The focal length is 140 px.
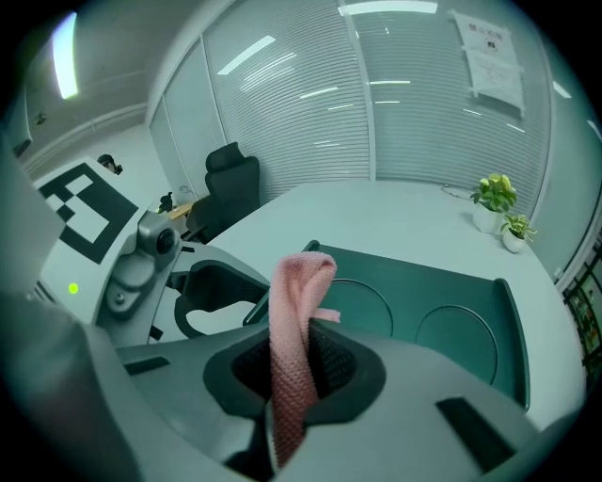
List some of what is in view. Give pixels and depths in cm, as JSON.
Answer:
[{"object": "pink knitted cloth", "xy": [293, 329], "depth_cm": 7.4}, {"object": "black office chair", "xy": [231, 184], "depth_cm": 95.3}]

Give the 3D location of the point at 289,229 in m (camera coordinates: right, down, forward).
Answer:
(-0.033, -0.044, 0.394)

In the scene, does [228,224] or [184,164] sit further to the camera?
[184,164]

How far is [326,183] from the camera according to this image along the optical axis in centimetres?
77.8

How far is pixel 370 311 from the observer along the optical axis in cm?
10.6

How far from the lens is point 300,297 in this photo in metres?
0.10

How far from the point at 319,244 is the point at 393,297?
108mm

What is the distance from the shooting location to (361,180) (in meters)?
0.72

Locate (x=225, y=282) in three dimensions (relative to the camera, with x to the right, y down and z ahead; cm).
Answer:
(-7.4, 3.7, 12.7)

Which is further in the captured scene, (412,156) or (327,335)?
(412,156)

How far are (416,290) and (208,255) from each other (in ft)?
0.65

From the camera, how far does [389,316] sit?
3.85 inches

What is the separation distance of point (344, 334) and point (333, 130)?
87.1cm

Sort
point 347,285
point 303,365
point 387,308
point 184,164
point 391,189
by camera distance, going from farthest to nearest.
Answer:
point 184,164
point 391,189
point 347,285
point 387,308
point 303,365

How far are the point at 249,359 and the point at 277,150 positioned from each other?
103.9 centimetres

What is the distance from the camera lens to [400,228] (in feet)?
0.98

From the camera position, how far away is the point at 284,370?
0.206 ft

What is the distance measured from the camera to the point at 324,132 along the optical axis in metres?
0.65
